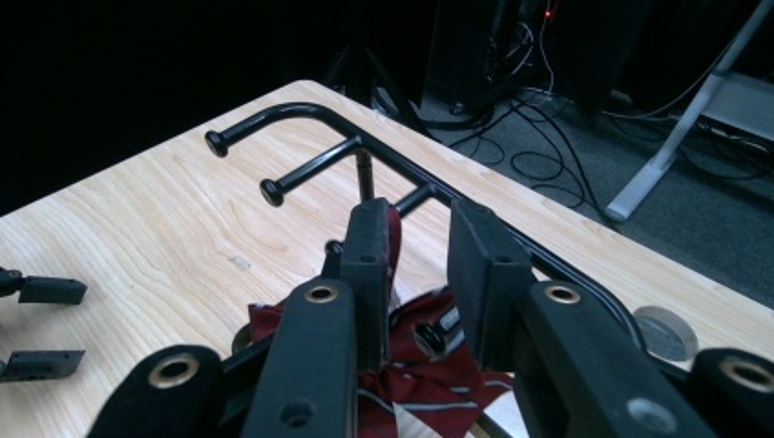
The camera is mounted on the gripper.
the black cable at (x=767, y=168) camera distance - 1.46 metres
